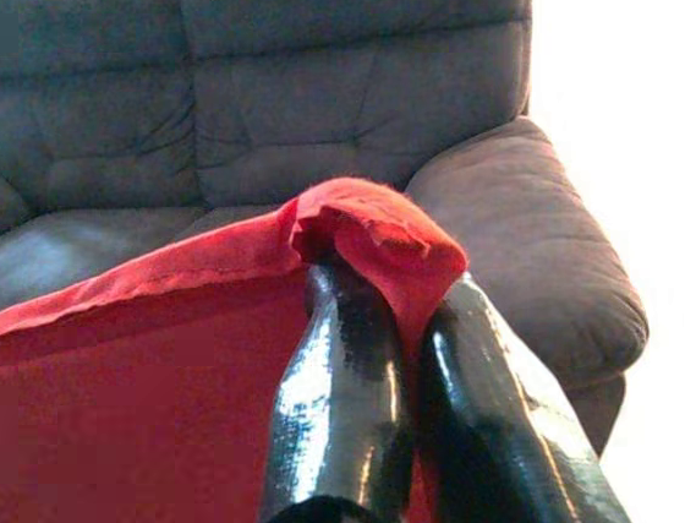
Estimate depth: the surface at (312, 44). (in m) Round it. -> 0.96 m
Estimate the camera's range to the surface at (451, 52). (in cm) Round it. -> 90 cm
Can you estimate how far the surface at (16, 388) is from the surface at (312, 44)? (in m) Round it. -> 0.95 m
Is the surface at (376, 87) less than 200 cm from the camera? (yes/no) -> yes
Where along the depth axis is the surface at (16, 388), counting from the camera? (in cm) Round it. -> 12 cm
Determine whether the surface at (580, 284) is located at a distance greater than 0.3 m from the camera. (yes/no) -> yes
